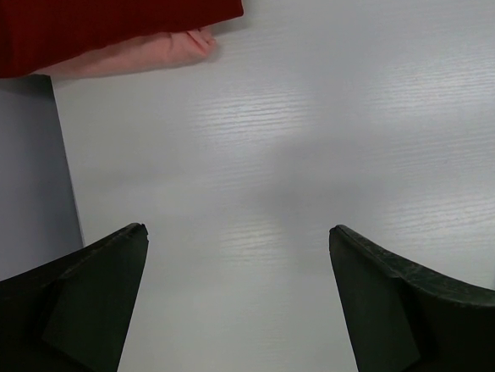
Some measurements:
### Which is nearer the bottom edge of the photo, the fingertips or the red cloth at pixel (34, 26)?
the fingertips

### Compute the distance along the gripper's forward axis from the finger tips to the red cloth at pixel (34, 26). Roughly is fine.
17 centimetres

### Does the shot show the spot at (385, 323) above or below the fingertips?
below

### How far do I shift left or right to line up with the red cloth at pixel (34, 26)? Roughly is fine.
16 centimetres to the left

